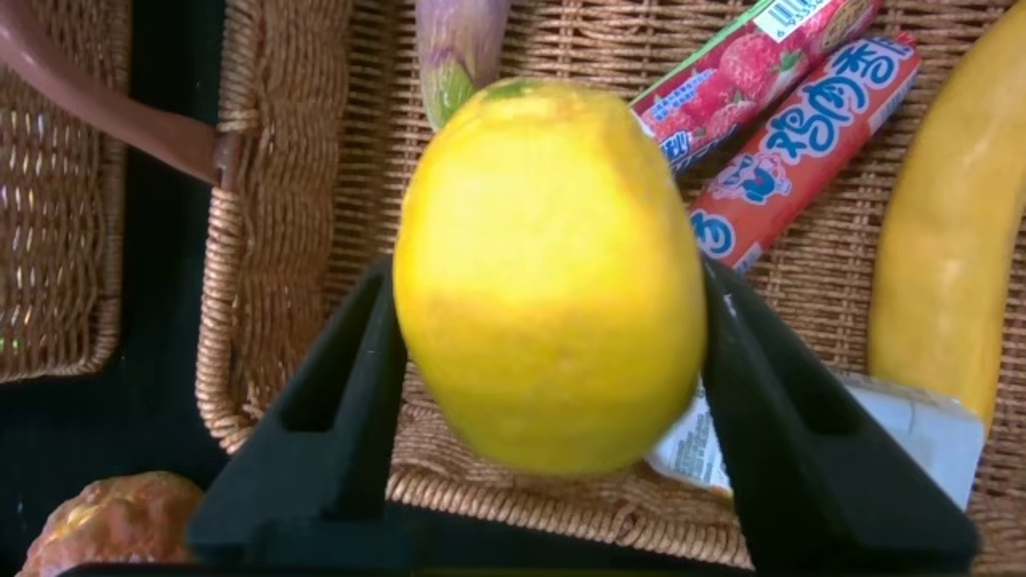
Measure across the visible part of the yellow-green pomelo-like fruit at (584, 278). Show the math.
Real size ≈ 5.8 cm
Edge pixels: (393, 278), (701, 278)
Size in pixels = 701 - 393 = 308 px
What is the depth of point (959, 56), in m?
0.181
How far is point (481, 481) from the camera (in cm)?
15.8
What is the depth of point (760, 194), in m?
0.167
